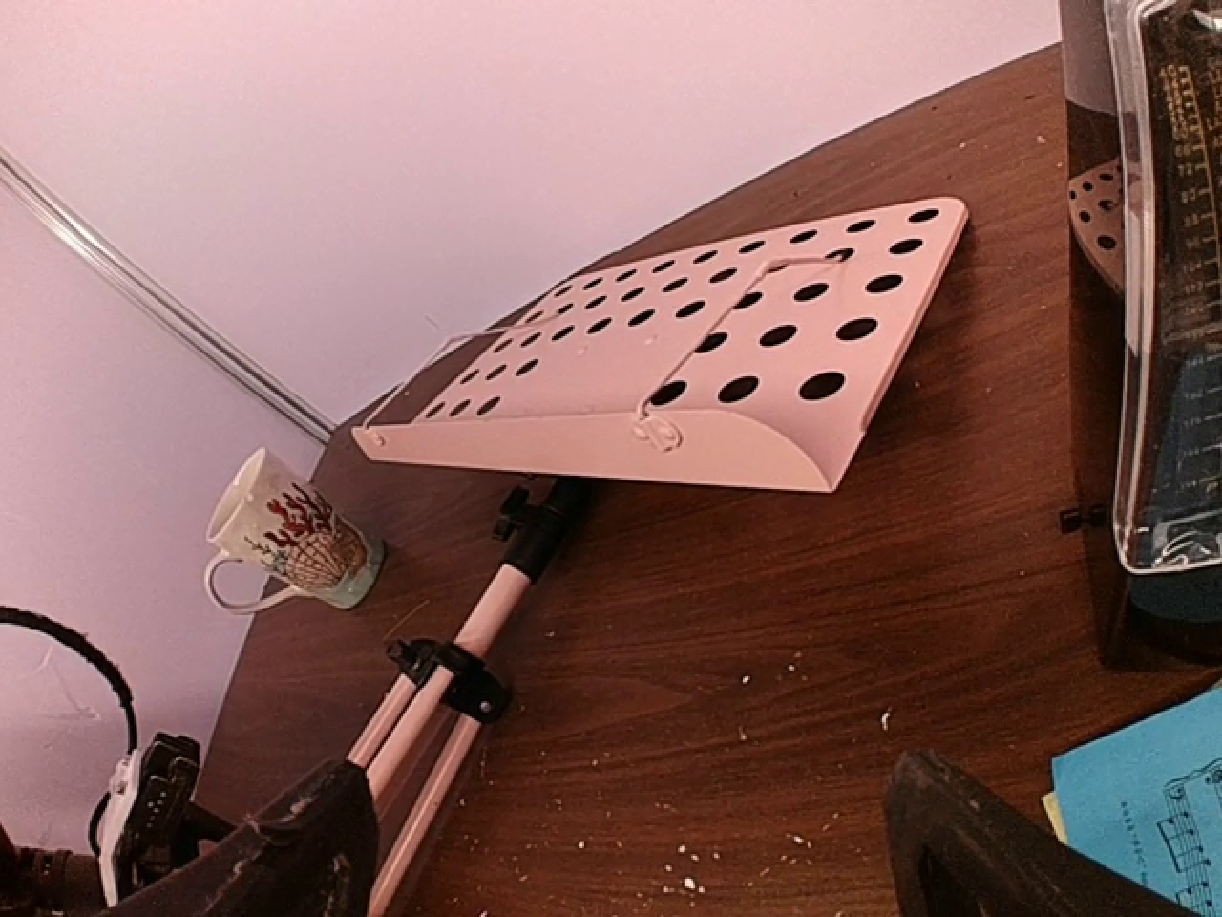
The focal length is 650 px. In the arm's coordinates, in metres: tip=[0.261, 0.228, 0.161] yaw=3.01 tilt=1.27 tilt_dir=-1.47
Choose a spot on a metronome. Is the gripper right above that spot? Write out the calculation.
Metronome: at (1167, 287)
Spot straight below the gripper: (900, 860)
Error right in the image ~ 0.119 m
Error up in the image ~ 0.058 m
Image right, in the arm's axes = (cos(yaw), sin(yaw)) = (cos(3.01), sin(3.01)) = (-0.991, 0.131)
Image up, in the arm's axes = (-sin(yaw), cos(yaw)) = (-0.131, -0.991)
Move = error right * image right + error up * image up = 0.119 * (-0.991, 0.131) + 0.058 * (-0.131, -0.991) = (-0.126, -0.042) m
Goal = tip + move = (0.261, 0.228) + (-0.126, -0.042) = (0.135, 0.186) m
Length of the move = sqrt((-0.126)**2 + (-0.042)**2) = 0.133 m
Lined up (within 0.02 m)? 0.133 >= 0.02, so no
